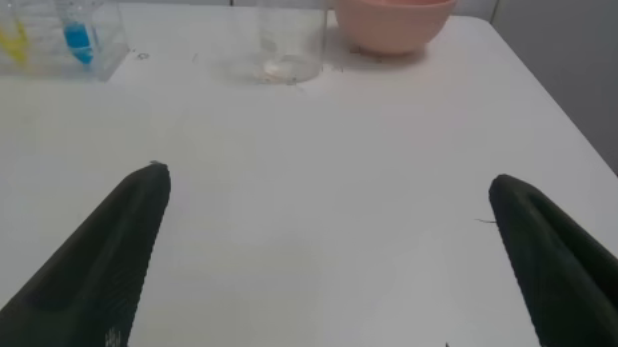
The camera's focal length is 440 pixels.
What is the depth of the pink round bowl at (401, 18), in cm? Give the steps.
Physical size: about 12.8 cm
Opposite edges: (335, 12), (451, 12)
Size in pixels = 451 - 335 = 116 px
Distance from the camera = focal length * physical size / size in pixels = 440 * 12.8 / 116 = 48.6 cm
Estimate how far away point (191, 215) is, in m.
0.317
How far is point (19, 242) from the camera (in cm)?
29.4
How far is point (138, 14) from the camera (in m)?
0.629
